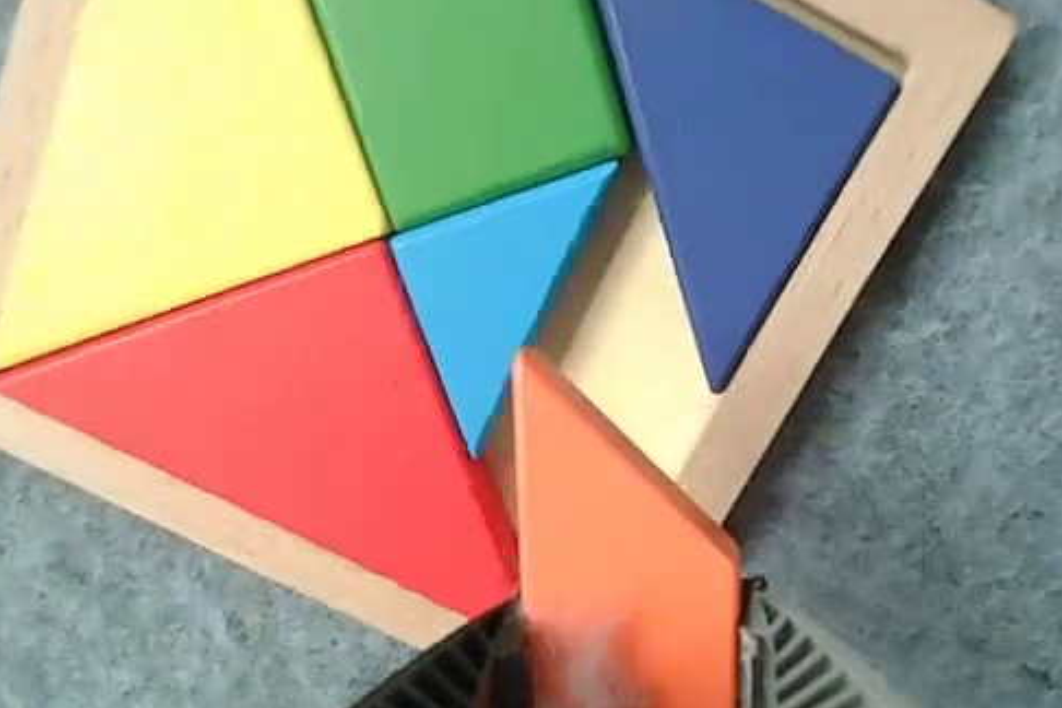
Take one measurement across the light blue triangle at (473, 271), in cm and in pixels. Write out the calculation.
Actual size ≈ 2.3 cm
Endpoints: (398, 234), (545, 307)
Size in the image = sqrt((545 - 398)^2 + (307 - 234)^2) = 164 px
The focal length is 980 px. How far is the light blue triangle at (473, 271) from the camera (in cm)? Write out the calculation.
Distance from the camera = focal length * actual size / size in the image = 980 * 2.3 / 164 = 13.7 cm
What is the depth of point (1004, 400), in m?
0.15
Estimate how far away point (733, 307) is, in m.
0.14
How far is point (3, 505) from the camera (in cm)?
17.3
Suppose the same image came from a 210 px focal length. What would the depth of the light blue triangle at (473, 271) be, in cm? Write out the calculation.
Distance from the camera = focal length * actual size / size in the image = 210 * 2.3 / 164 = 2.9 cm
